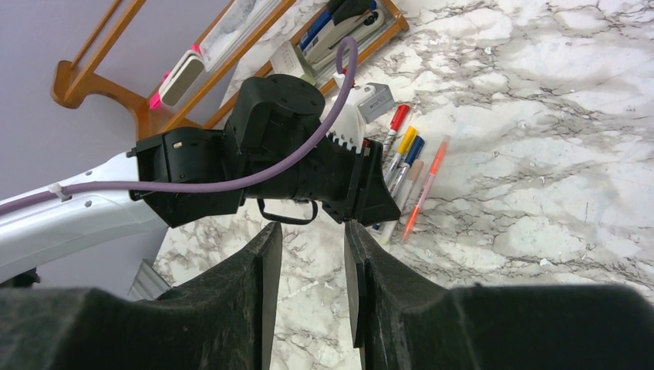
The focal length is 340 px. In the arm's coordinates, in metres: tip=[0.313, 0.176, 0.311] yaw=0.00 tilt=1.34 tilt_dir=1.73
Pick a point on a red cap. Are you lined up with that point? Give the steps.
Red cap: pixel (402, 109)
Spot straight below the gripper: (475, 289)
Gap right in the picture ~ -0.051 m
Gap up in the picture ~ 0.256 m
Picture right, in the arm's axes = (cos(yaw), sin(yaw)) = (cos(0.00), sin(0.00)) = (1.000, 0.000)
Picture up, in the arm's axes = (-sin(yaw), cos(yaw)) = (0.000, 1.000)
Move = gap right * picture right + gap up * picture up = -0.051 * (1.000, 0.000) + 0.256 * (0.000, 1.000) = (-0.051, 0.256) m
Target = tip + move = (0.313, 0.176) + (-0.051, 0.256) = (0.262, 0.432) m
Distance to move = sqrt((-0.051)**2 + 0.256**2) = 0.261 m
Lined up (within 0.02 m)? 0.261 >= 0.02, so no
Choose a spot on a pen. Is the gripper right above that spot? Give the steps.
Pen: pixel (428, 183)
Spot straight below the gripper: (475, 289)
Gap right in the picture ~ -0.033 m
Gap up in the picture ~ 0.138 m
Picture right, in the arm's axes = (cos(yaw), sin(yaw)) = (cos(0.00), sin(0.00)) = (1.000, 0.000)
Picture up, in the arm's axes = (-sin(yaw), cos(yaw)) = (0.000, 1.000)
Move = gap right * picture right + gap up * picture up = -0.033 * (1.000, 0.000) + 0.138 * (0.000, 1.000) = (-0.033, 0.138) m
Target = tip + move = (0.313, 0.176) + (-0.033, 0.138) = (0.280, 0.314) m
Distance to move = sqrt((-0.033)**2 + 0.138**2) = 0.142 m
Lined up (within 0.02 m)? 0.142 >= 0.02, so no
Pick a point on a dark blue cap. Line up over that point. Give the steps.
Dark blue cap: pixel (419, 142)
Spot straight below the gripper: (475, 289)
Gap right in the picture ~ -0.035 m
Gap up in the picture ~ 0.195 m
Picture right, in the arm's axes = (cos(yaw), sin(yaw)) = (cos(0.00), sin(0.00)) = (1.000, 0.000)
Picture up, in the arm's axes = (-sin(yaw), cos(yaw)) = (0.000, 1.000)
Move = gap right * picture right + gap up * picture up = -0.035 * (1.000, 0.000) + 0.195 * (0.000, 1.000) = (-0.035, 0.195) m
Target = tip + move = (0.313, 0.176) + (-0.035, 0.195) = (0.278, 0.371) m
Distance to move = sqrt((-0.035)**2 + 0.195**2) = 0.198 m
Lined up before the move (within 0.02 m)? 0.198 >= 0.02, so no
